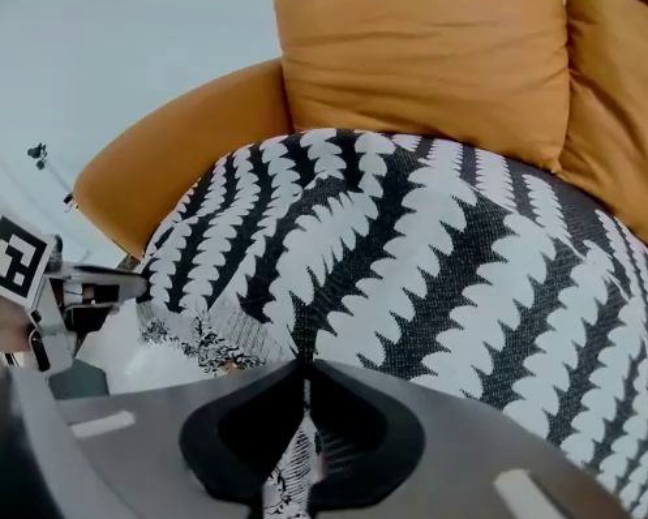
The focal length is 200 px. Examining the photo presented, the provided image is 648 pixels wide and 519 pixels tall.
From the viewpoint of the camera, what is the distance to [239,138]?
14.03 inches

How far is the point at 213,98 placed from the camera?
29.2 centimetres

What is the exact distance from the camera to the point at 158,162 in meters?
0.262

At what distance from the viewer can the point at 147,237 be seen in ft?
0.933

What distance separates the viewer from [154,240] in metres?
0.268

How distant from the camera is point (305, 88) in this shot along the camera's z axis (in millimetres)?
288

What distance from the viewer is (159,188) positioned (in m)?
0.277

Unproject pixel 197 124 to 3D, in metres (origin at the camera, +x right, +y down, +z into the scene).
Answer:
(-0.232, -0.257, 0.290)

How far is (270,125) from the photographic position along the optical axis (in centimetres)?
39.4

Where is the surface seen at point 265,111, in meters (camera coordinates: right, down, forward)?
(-0.125, -0.331, 0.373)

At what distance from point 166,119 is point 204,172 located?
0.124 metres

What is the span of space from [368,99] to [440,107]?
0.108 metres

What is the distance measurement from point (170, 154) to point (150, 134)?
2.01 inches

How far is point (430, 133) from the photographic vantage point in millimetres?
259

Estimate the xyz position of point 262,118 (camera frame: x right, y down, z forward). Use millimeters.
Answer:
(-131, -314, 375)
